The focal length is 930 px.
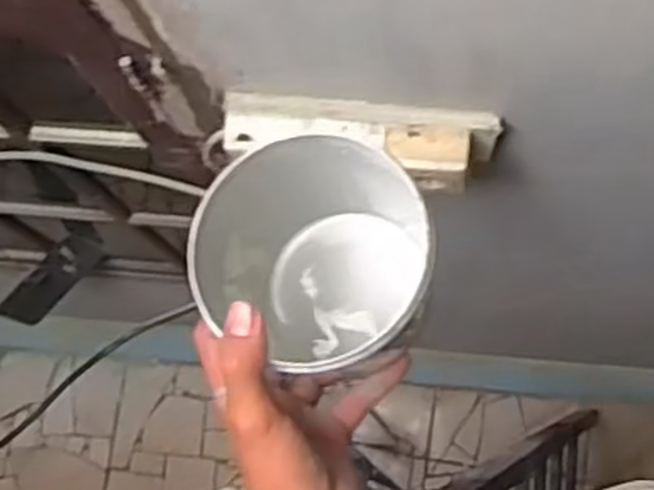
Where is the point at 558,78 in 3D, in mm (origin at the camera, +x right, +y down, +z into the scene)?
(229, -164, 922)

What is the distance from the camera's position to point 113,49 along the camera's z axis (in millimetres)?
995

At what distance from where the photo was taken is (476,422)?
2.699m

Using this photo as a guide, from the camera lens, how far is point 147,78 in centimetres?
105.2

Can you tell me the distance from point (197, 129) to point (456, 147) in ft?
1.134

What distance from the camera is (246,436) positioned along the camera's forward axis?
459mm

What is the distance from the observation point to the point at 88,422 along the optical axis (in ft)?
9.312

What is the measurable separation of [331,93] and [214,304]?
0.551m

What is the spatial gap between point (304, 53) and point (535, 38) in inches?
8.89

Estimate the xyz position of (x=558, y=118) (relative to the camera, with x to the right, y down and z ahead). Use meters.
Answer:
(0.249, -0.135, 0.997)

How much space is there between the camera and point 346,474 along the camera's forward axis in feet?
1.632

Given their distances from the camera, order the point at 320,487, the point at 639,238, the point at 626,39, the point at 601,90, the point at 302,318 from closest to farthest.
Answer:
the point at 320,487, the point at 302,318, the point at 626,39, the point at 601,90, the point at 639,238

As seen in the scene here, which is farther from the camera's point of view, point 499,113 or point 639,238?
point 639,238

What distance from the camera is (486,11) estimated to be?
2.672 ft

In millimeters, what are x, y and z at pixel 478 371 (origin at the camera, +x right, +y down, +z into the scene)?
(437, 364, 2652)

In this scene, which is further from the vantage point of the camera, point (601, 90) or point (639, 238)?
point (639, 238)

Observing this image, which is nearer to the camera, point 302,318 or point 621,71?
point 302,318

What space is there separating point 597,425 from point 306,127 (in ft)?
6.386

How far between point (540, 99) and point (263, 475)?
623 mm

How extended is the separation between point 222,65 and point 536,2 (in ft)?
1.164

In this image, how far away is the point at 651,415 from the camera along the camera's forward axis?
2646 mm

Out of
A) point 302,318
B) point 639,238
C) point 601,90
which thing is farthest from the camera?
point 639,238

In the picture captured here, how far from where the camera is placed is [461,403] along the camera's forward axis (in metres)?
2.683
